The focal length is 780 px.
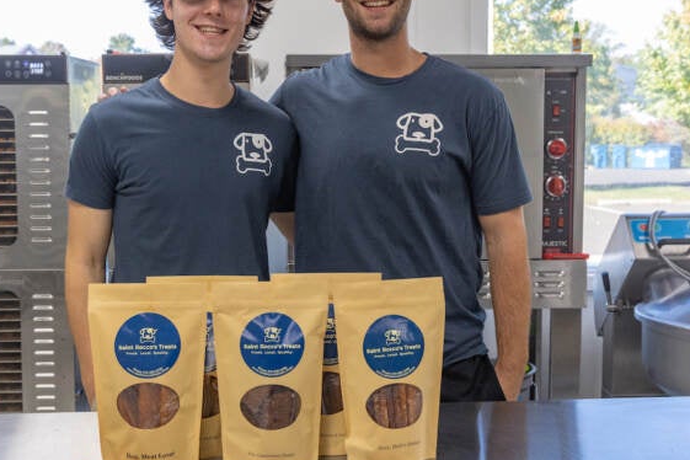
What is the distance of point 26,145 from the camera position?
2662 millimetres

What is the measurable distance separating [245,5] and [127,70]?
119cm

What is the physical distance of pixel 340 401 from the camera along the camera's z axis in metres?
1.16

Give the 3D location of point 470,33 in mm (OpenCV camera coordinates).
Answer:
(540, -846, 3365)

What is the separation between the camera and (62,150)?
2669mm

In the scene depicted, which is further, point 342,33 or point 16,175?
point 342,33

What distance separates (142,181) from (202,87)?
0.77 feet

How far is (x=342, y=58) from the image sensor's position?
1.75 m

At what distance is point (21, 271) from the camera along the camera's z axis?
2704mm

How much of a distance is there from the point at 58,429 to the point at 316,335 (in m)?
0.50

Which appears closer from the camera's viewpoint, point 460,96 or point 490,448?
point 490,448

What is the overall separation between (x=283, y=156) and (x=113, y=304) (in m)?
0.67

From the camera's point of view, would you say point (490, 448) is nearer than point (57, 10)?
Yes

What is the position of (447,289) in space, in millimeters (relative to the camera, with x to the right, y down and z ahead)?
(211, 123, 1623)

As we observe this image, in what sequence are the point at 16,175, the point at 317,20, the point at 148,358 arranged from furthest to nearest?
the point at 317,20, the point at 16,175, the point at 148,358

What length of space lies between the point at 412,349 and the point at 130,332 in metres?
0.39

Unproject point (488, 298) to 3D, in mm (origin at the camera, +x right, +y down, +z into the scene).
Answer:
(520, 247, 2840)

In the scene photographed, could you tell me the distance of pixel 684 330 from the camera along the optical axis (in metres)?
2.61

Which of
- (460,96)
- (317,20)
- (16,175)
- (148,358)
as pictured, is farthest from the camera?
(317,20)

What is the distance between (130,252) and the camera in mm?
1571

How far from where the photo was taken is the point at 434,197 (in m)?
1.62

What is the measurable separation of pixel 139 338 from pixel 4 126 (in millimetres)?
1896

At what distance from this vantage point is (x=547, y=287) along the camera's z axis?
2840 mm
